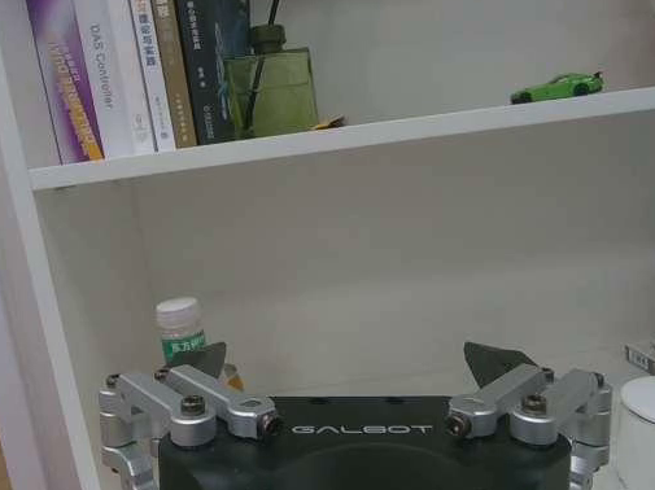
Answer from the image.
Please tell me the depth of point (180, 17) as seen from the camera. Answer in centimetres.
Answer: 45.4 cm or so.
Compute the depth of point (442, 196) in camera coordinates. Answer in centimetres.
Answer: 68.0 cm or so.
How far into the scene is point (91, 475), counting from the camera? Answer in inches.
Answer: Point (91, 475) sits about 18.8 in away.
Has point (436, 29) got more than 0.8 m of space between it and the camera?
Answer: Nope
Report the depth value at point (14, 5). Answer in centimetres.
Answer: Point (14, 5) sits about 43.6 cm away.
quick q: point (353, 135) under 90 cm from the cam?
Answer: Yep
